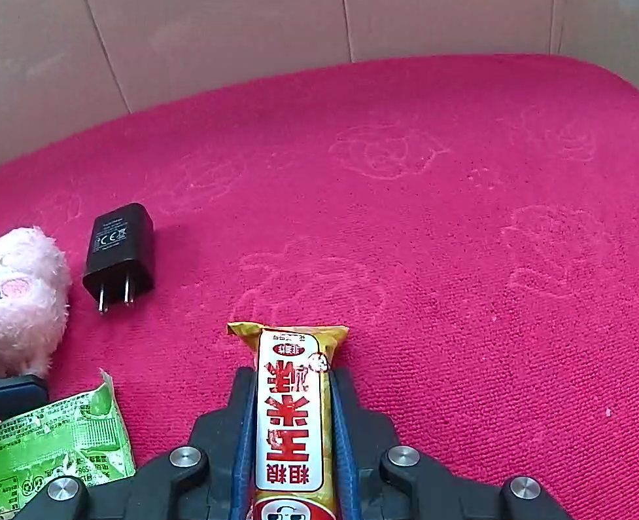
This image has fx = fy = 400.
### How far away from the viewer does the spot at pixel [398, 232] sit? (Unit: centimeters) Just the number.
17.1

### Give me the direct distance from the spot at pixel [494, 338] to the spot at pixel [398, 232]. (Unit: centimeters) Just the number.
6.2

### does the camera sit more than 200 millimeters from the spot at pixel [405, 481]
No

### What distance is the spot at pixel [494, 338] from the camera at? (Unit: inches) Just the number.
5.2

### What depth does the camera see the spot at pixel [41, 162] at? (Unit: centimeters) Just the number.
29.0

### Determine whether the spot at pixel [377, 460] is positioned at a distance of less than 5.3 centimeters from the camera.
No

